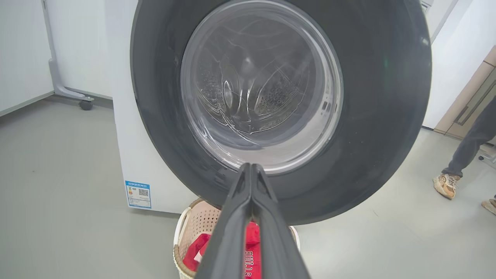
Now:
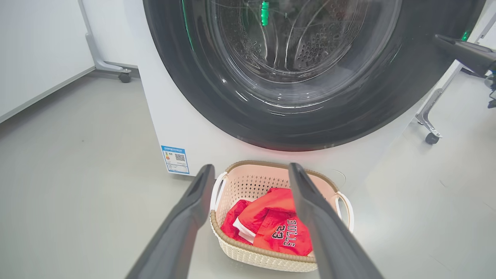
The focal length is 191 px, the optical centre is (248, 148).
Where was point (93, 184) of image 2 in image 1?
[44, 220]
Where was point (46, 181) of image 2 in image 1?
out of view
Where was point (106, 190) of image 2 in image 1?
[58, 227]
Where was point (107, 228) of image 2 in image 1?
[58, 269]
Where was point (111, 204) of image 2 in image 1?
[63, 242]
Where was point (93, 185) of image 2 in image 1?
[44, 221]
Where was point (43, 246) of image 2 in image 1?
out of view
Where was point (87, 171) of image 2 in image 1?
[37, 205]
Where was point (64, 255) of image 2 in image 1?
out of view
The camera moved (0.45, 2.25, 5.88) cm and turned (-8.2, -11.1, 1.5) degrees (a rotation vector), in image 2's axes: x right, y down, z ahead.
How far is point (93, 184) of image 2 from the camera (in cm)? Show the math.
In image 1: (44, 220)
Lens distortion: too large to triangulate
Depth by eye: about 47.4 cm
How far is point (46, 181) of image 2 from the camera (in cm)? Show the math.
In image 1: out of view, so can't triangulate
Depth by eye: about 44.6 cm
